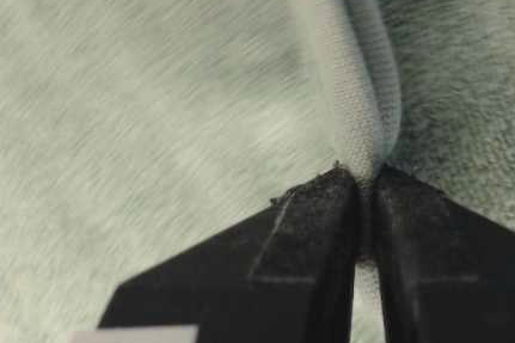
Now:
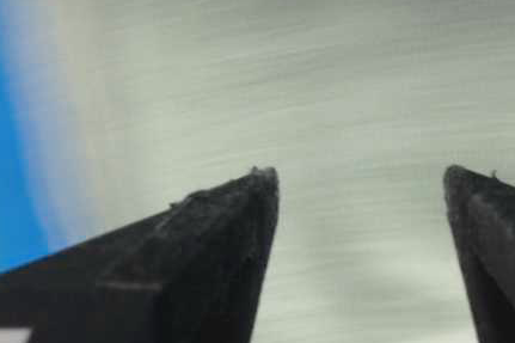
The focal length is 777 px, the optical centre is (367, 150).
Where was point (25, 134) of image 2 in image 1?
out of view
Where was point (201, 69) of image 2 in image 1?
out of view
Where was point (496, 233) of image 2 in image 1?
on the gripper
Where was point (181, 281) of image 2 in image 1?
on the gripper
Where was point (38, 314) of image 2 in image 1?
on the gripper
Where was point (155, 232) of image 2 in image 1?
on the gripper
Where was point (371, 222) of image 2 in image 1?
out of view
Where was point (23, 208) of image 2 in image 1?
out of view
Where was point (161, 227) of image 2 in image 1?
on the gripper
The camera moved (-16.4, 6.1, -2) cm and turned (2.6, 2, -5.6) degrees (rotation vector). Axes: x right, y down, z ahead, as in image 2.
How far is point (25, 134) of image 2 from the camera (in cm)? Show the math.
Same point in image 1: out of view, so can't triangulate
Depth ≈ 24.7 cm
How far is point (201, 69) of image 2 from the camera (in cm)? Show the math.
Same point in image 1: out of view, so can't triangulate
Depth ≈ 23.7 cm
